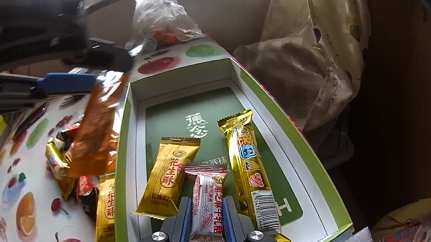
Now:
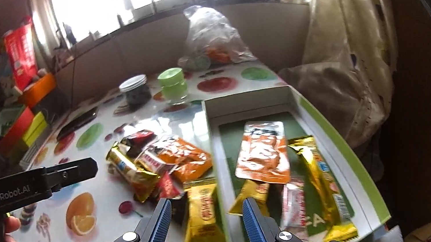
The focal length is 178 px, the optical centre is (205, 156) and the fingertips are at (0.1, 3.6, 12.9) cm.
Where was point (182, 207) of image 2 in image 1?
[94, 204]
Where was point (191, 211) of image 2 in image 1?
[98, 209]
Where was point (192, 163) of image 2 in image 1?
[111, 153]
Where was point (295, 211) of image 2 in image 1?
[207, 213]
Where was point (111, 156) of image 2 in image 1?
[47, 152]
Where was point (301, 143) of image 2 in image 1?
[232, 123]
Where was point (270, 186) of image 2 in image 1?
[184, 179]
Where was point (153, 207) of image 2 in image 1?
[75, 203]
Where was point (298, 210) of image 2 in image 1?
[211, 212]
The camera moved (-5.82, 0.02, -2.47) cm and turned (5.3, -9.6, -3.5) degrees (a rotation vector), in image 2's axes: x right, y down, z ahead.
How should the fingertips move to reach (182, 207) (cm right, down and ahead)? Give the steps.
Same point in image 1: (94, 204)
Lens distortion: too large to triangulate
Estimated depth ≈ 16.9 cm
Right of the camera ≈ -2.2 cm
Down from the camera ≈ 5.1 cm
From the fingertips = (right, down, depth) − fingertips = (-2.2, 5.1, 16.9) − (0.1, 3.6, 12.9) = (-2.3, 1.5, 4.0) cm
Would the fingertips close on that exact spot? no
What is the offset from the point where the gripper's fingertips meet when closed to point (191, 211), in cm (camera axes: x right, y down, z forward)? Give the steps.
Same point in image 1: (98, 209)
Lens distortion: too large to triangulate
Estimated depth ≈ 15.9 cm
Right of the camera ≈ -1.3 cm
Down from the camera ≈ 5.2 cm
From the fingertips = (right, down, depth) − fingertips = (-1.3, 5.2, 15.9) − (0.1, 3.6, 12.9) = (-1.4, 1.6, 3.0) cm
Would the fingertips close on that exact spot? no
